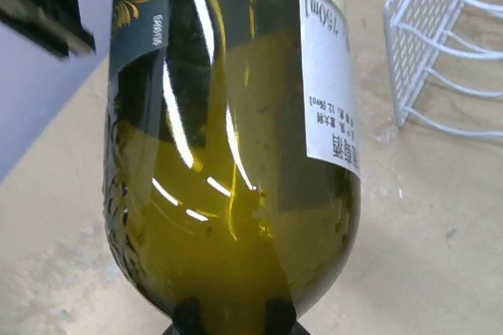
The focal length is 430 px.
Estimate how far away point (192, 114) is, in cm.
9.9
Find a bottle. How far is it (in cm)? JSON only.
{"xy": [231, 154], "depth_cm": 9.7}
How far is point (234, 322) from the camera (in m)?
0.103
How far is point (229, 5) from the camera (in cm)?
10.1
